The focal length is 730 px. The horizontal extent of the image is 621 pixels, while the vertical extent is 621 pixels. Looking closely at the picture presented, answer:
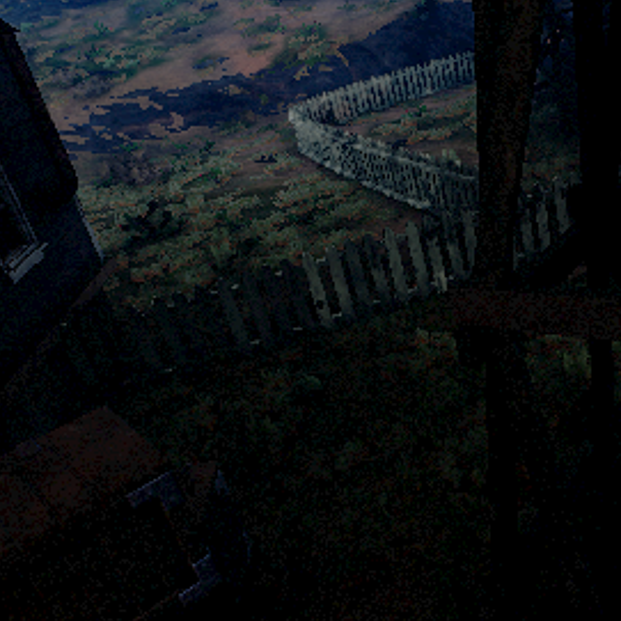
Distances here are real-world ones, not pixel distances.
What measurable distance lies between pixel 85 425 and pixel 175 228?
1098cm

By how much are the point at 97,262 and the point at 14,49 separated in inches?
109

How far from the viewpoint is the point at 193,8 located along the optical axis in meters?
34.1

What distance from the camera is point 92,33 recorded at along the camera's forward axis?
3414 centimetres

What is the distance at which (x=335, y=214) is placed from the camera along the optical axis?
1353cm

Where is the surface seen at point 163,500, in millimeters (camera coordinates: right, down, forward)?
(-709, 978, 3903)

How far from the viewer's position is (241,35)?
30.1 metres

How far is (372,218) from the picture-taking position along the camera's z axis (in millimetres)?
12777

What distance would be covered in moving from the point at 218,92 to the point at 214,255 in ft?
54.9

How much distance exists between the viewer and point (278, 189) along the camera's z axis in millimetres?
16736

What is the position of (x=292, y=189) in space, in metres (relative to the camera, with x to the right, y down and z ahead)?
(-0.24, -2.55, 16.16)

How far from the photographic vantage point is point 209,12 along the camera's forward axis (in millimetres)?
33264

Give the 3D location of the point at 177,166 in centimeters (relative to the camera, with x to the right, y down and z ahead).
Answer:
(-339, -391, 2163)

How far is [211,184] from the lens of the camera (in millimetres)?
18539

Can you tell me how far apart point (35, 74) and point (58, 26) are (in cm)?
704

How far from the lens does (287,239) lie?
13.0 m
